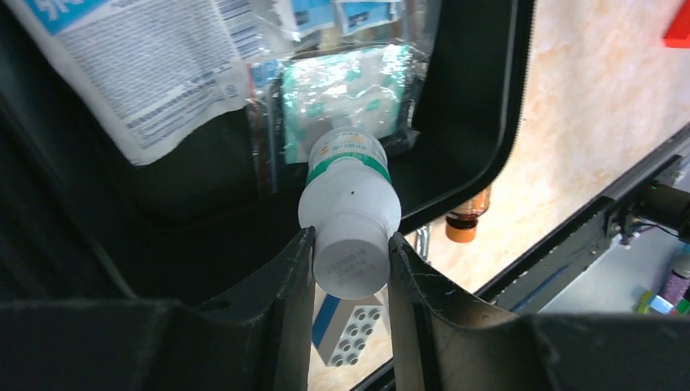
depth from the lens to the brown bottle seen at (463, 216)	31 cm
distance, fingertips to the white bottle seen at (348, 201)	2 cm
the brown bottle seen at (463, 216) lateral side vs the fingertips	Right
